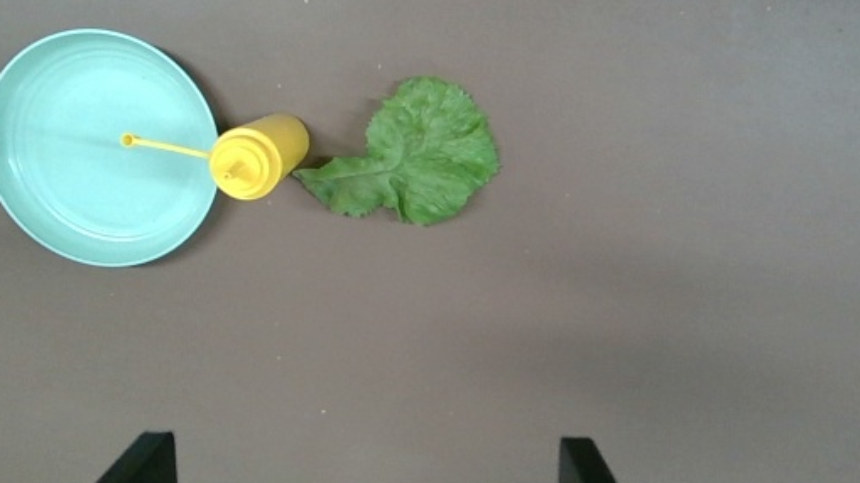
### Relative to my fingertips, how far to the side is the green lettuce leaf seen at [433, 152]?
0.029 m to the right

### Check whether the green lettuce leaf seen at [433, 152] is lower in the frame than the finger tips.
no

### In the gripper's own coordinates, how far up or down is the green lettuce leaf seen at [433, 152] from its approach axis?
0.066 m up

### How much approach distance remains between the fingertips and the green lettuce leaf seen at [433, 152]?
around 0.397 m

